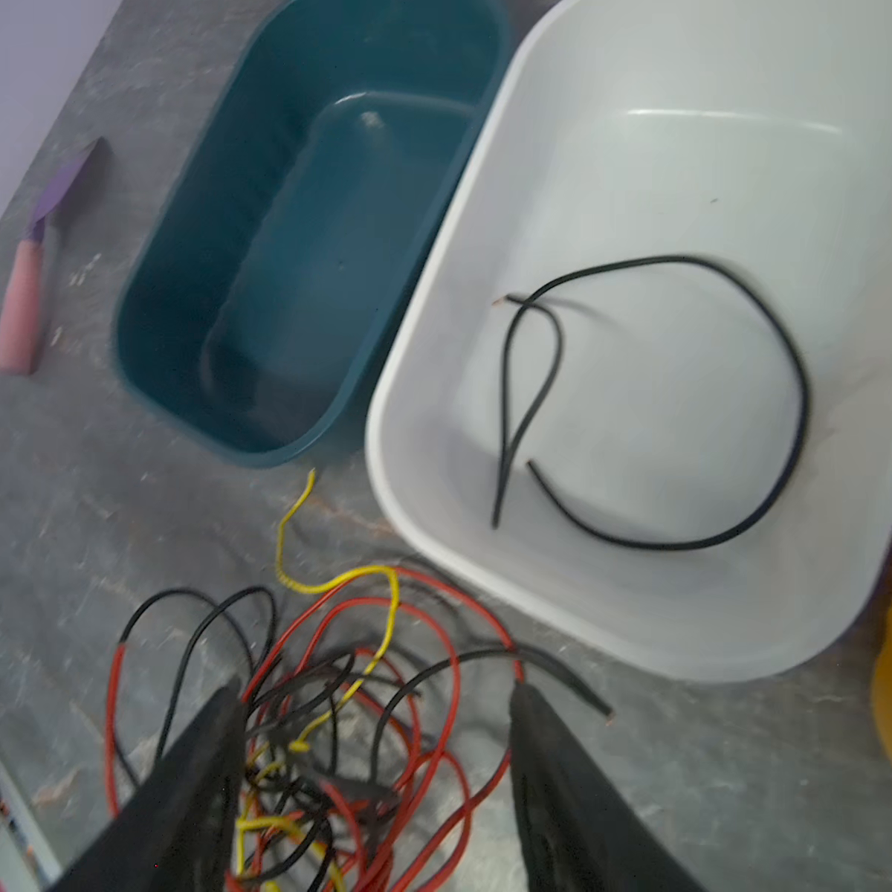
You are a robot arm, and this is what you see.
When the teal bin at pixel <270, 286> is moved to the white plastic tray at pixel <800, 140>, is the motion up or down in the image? up
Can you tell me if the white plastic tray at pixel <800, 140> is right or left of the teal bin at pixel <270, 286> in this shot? right
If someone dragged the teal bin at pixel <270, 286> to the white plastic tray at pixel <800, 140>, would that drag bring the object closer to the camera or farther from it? closer
